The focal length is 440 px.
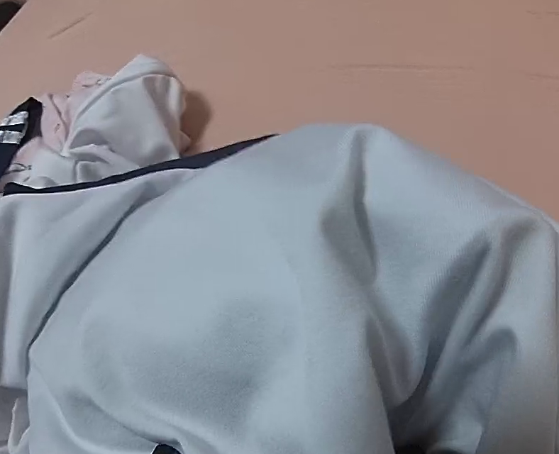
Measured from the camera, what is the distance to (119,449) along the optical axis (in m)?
0.102

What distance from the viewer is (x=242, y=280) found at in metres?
0.095

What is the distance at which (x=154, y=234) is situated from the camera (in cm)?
11.8

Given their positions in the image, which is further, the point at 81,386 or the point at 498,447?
the point at 81,386

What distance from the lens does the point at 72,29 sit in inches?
20.49

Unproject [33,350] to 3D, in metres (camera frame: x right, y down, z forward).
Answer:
(-0.086, 0.038, 0.130)

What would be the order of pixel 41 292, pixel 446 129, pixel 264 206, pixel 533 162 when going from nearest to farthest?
pixel 264 206 < pixel 41 292 < pixel 533 162 < pixel 446 129

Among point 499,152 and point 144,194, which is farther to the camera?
point 499,152

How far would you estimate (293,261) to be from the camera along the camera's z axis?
0.301 feet

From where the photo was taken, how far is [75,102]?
285 millimetres

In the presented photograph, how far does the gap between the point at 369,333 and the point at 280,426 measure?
0.026 m

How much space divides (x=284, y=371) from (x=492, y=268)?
1.95 inches

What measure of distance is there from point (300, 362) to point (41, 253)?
11.1 cm

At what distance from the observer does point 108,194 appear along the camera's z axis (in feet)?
0.484

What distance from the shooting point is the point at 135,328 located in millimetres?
103

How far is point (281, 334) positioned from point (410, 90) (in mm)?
174

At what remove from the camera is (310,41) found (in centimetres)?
26.9

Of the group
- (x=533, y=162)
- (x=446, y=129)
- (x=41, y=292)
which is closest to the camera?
(x=41, y=292)

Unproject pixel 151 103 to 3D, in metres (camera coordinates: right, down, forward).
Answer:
(-0.072, -0.073, 0.238)

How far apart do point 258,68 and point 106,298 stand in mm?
207

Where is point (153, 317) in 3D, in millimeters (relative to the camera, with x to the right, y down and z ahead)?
(-31, 21, 102)

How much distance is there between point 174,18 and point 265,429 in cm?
39.2

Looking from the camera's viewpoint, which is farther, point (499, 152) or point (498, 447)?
point (499, 152)
